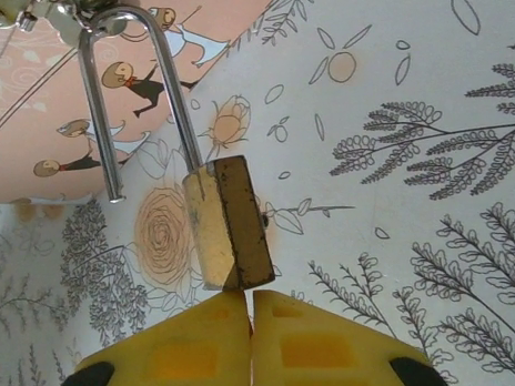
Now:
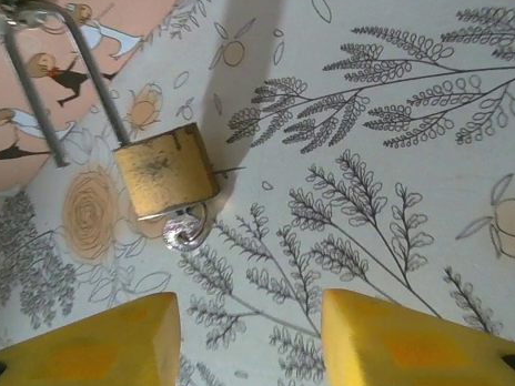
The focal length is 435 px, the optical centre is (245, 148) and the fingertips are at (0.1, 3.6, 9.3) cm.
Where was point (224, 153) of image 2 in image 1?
[326, 186]
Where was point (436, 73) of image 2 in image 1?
out of view
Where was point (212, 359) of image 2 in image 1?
out of view
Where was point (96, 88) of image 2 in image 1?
[171, 101]
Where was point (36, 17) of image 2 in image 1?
[115, 23]
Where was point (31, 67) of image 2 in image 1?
[108, 77]
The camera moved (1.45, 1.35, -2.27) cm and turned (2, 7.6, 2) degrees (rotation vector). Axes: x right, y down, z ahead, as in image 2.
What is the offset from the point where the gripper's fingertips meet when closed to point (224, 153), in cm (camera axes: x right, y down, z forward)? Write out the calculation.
In image 1: (326, 186)
Lens distortion: small
With the camera's turn undone = (326, 186) rotated by (-2, -7.6, -2) degrees = (269, 199)
Parallax in y = 199 - 153 = 46 px
Pixels from centre = 199 - 148 = 51 px
Depth = (focal length * move down - pixels from centre * move ahead) / parallax = (435 * 1.35 - 51 * (-2.27)) / 46 = (587.25 - (-115.77)) / 46 = 703.02 / 46 = 15.3 cm
Right of the camera = (x - centre x) * depth / focal length = (224 - 245) * 15.3 / 435 = -0.7 cm
Down from the camera = (y - centre y) * depth / focal length = (153 - 148) * 15.3 / 435 = 0.2 cm
From the fingertips = (right, down, depth) - fingertips = (-0.7, 0.2, 15.3) - (0.1, 3.6, 9.3) = (-0.8, -3.4, 6.0) cm
Between the fingers? no
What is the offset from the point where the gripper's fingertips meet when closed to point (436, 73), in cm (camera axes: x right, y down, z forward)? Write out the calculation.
In image 1: out of view, so can't triangulate
Depth: about 11.3 cm
Right of the camera = (x - centre x) * depth / focal length = (436 - 245) * 11.3 / 435 = 5.0 cm
Down from the camera = (y - centre y) * depth / focal length = (73 - 148) * 11.3 / 435 = -1.9 cm
From the fingertips = (right, down, depth) - fingertips = (5.0, -1.9, 11.3) - (0.1, 3.6, 9.3) = (4.9, -5.5, 2.0) cm
Between the fingers? no
